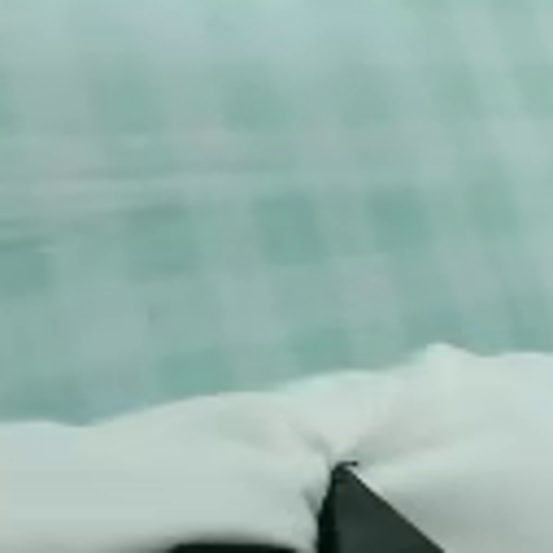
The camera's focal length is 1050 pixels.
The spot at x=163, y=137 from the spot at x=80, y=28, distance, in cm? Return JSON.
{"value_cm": 6.5}

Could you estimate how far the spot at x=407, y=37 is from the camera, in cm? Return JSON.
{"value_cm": 63.6}

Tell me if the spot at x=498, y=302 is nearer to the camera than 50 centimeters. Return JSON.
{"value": false}

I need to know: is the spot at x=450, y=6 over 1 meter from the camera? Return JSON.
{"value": false}

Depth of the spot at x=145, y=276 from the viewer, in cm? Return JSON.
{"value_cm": 50.1}

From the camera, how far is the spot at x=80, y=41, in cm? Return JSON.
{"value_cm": 52.2}

